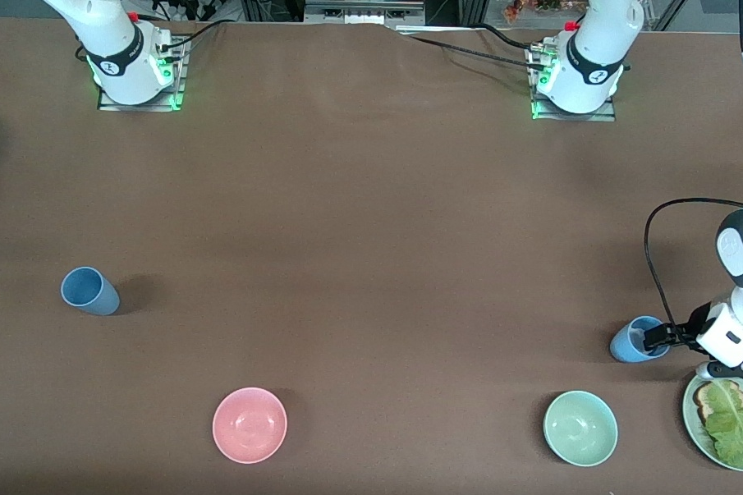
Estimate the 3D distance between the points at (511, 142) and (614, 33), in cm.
28.1
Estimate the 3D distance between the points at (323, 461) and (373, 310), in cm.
31.1
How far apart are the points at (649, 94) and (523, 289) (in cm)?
59.8
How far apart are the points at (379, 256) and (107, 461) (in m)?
0.66
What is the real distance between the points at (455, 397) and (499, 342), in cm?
14.5
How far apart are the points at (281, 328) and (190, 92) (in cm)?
62.3
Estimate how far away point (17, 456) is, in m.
1.00
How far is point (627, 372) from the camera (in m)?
1.06
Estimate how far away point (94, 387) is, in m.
1.04
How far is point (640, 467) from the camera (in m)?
1.00
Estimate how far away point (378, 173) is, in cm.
119.4
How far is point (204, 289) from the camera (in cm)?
111.0
